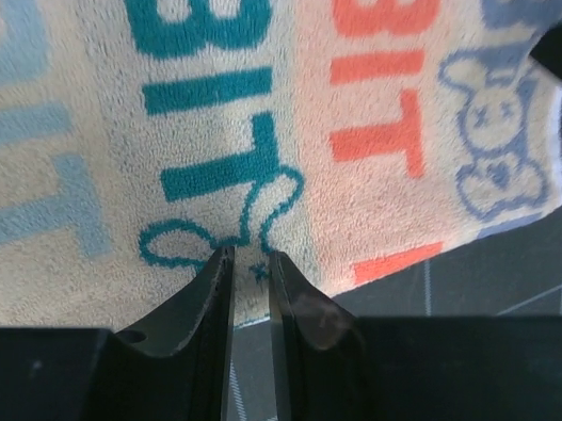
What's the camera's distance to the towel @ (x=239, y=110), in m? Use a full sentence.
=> The range from the camera to the towel @ (x=239, y=110) is 0.133 m.
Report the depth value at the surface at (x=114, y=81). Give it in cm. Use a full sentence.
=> The distance from the camera to the surface at (x=114, y=81) is 11.3 cm.
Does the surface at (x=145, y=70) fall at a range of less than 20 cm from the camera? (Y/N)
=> Y
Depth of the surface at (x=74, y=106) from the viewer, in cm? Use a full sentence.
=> The range from the camera to the surface at (x=74, y=106) is 11.1 cm.
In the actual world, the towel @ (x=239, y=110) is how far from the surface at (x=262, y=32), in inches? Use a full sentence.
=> As the crow flies, the towel @ (x=239, y=110) to the surface at (x=262, y=32) is 1.0 in.
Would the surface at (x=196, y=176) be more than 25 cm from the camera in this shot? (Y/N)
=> N
